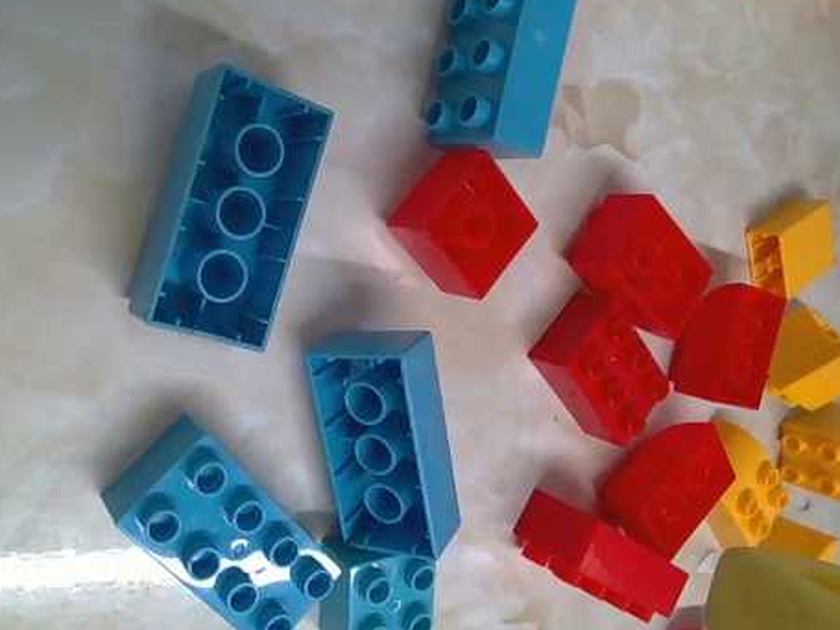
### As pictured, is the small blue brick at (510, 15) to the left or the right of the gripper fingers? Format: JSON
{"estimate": "right"}

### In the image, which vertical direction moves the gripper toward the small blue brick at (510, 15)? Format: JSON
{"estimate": "up"}

